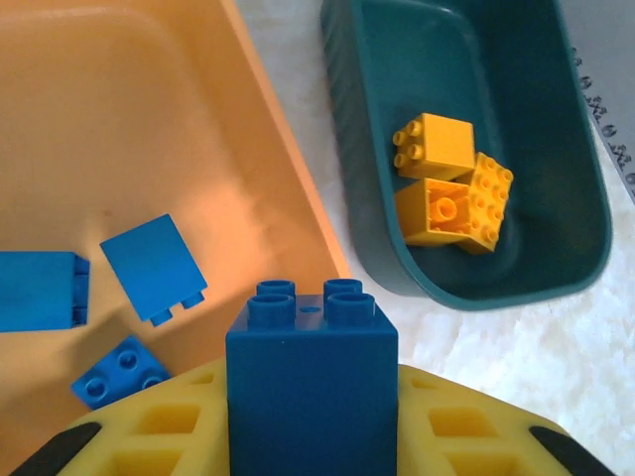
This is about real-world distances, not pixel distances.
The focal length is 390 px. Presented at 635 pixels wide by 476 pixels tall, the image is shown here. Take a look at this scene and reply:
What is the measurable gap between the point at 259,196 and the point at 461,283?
0.150 meters

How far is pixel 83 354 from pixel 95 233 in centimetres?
5.9

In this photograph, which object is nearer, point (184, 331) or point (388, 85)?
point (184, 331)

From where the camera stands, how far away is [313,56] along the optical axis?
26.4cm

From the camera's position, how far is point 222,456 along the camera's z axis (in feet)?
0.180

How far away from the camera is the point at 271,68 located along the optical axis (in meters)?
0.251

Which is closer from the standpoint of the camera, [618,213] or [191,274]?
[191,274]

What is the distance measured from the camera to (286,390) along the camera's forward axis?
0.071 m

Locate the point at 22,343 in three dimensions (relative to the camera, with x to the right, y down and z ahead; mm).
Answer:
(-131, 46, 175)

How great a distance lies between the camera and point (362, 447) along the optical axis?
71 millimetres

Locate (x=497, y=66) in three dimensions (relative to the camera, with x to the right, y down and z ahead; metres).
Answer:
(0.145, -0.135, 0.299)

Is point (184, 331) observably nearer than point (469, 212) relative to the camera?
Yes

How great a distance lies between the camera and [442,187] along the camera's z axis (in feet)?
0.755

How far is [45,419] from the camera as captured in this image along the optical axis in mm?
172

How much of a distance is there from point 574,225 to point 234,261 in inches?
8.65

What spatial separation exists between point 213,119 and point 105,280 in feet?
0.339

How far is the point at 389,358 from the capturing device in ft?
0.232

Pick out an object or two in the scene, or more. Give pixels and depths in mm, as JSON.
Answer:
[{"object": "blue brick", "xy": [313, 377], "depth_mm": 71}]
